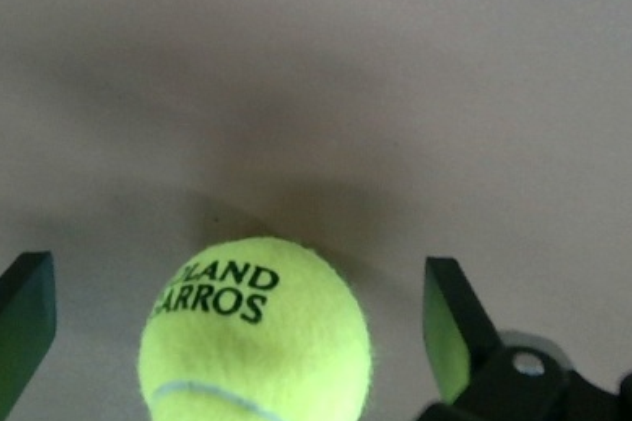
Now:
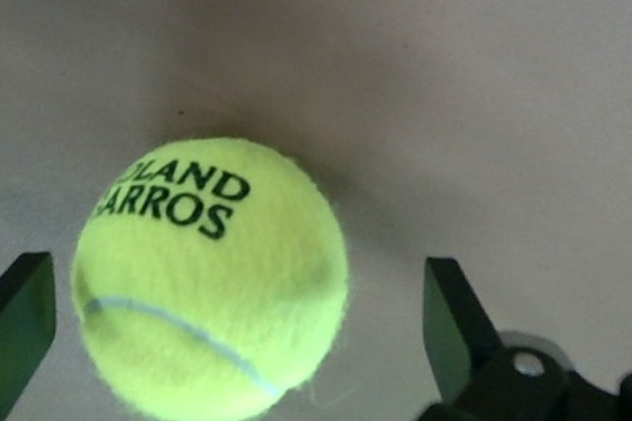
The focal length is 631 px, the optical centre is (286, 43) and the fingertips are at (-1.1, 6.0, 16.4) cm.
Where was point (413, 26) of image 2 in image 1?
[403, 125]
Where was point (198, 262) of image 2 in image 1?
[243, 344]
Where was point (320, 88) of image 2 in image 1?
[330, 186]
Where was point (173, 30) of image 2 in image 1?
[202, 149]
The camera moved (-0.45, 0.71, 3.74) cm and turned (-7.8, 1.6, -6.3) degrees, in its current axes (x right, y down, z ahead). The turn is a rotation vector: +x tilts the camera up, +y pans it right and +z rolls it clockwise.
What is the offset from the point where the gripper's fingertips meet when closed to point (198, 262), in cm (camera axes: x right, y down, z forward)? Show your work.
Match in image 1: (243, 344)
Lens distortion: small, but there's too little parallax to triangulate reliably
Depth by eye ≈ 12.8 cm
Right of the camera = (x - centre x) · depth / focal length = (198 - 286) · 12.8 / 631 = -1.8 cm
Down from the camera = (y - centre y) · depth / focal length = (262 - 43) · 12.8 / 631 = 4.4 cm
Offset = (right, down, depth) - fingertips = (-1.8, 4.4, 12.8) - (-1.1, 6.0, 16.4) = (-0.7, -1.6, -3.6) cm
Would the fingertips close on that exact spot? no
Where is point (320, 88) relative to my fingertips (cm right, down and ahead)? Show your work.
Match in image 1: (330, 186)
Lens distortion: small
Corrected for the turn = (330, 186) rotated by (7.8, -1.6, 6.3) degrees = (301, 101)
Shift in x = 301 - 320 = -19 px
Pixels from centre = 301 - 286 = 15 px
Depth = (focal length · move right - pixels from centre · move ahead) / shift = (631 · (-0.45) - 15 · 3.74) / (-19) = (-283.95 - 56.1) / (-19) = -340.05 / (-19) = 17.9 cm
Right of the camera = (x - centre x) · depth / focal length = (320 - 286) · 17.9 / 631 = 1.0 cm
Down from the camera = (y - centre y) · depth / focal length = (88 - 43) · 17.9 / 631 = 1.3 cm
Offset = (right, down, depth) - fingertips = (1.0, 1.3, 17.9) - (-1.1, 6.0, 16.4) = (2.1, -4.7, 1.5) cm
Would the fingertips close on that exact spot? no
